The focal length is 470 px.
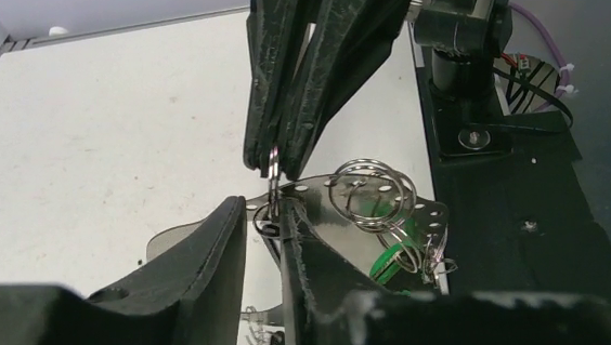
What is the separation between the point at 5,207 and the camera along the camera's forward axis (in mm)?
571

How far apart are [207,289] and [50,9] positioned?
925 mm

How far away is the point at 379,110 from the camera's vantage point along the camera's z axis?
1.789 feet

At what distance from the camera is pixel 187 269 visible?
0.284ft

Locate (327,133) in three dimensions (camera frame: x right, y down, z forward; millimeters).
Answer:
(24, -45, 539)

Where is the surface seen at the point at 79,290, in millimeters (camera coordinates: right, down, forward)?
(-235, 122, 475)

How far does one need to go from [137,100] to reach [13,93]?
9.68 inches

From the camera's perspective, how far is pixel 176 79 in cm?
65.5

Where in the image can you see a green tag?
[389, 263]

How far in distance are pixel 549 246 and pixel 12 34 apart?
963 millimetres

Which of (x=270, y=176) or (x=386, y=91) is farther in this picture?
(x=386, y=91)

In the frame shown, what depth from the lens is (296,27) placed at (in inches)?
5.40

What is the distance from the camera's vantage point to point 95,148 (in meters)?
0.60

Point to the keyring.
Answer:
(372,185)

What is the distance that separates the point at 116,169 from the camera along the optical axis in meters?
0.57

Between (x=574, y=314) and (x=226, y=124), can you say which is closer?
(x=574, y=314)

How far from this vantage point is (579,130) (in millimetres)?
476

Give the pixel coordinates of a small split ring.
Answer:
[271,162]

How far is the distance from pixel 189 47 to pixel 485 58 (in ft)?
1.42

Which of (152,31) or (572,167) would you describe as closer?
(572,167)
